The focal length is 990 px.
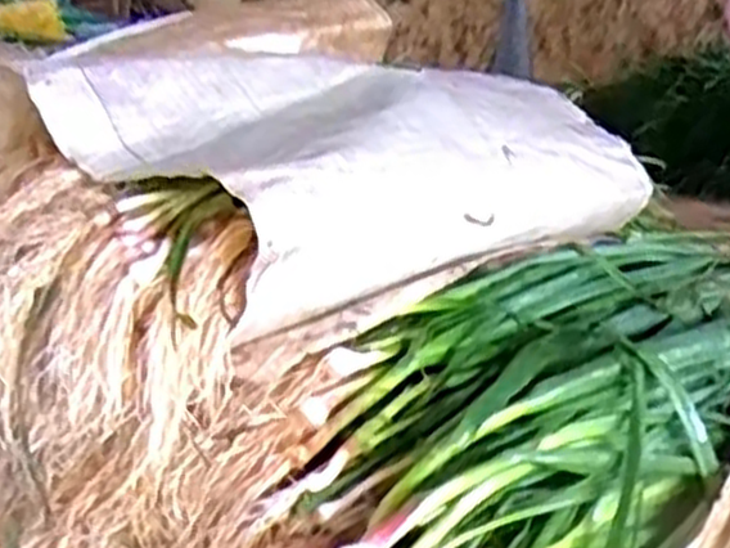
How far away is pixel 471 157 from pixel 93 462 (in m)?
0.381

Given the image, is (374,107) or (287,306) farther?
(374,107)

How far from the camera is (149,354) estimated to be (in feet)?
1.945

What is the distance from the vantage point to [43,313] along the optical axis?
0.616m

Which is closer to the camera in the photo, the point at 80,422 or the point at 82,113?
the point at 80,422

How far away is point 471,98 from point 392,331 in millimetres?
285

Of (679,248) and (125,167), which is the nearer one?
(125,167)

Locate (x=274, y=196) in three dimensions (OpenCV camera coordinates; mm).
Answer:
(-56, -48, 611)

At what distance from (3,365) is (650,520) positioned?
1.333 ft

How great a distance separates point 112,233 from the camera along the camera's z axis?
63.6 centimetres

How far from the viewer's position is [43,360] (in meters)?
0.606

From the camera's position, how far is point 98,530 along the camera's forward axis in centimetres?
58.9

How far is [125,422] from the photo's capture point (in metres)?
0.593

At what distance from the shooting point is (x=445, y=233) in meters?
0.722

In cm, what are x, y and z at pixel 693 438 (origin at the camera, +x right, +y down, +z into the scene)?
(19.9, 9.9, 59.9)

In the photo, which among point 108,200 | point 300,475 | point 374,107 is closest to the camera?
point 300,475

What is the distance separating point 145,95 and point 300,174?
0.160 m

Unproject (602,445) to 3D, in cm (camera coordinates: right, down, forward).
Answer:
(13.8, 10.0, 57.4)

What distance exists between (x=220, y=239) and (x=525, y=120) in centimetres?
38.1

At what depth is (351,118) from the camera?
2.429 feet

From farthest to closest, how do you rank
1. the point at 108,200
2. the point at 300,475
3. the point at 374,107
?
1. the point at 374,107
2. the point at 108,200
3. the point at 300,475

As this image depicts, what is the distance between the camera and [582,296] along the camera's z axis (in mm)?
716

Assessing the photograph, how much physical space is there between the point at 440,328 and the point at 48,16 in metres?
1.068
